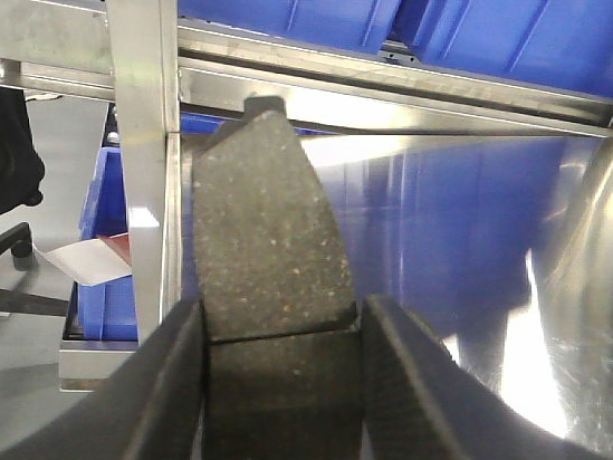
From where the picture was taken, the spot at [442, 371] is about 9.0 centimeters away.
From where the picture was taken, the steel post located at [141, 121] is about 57.0 centimeters away.
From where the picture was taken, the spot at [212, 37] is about 58.5 centimeters away.
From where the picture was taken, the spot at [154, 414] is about 7.4 centimeters away.
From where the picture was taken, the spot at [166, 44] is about 52.7 centimeters away.
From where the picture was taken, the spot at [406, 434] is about 9.1 centimeters away.
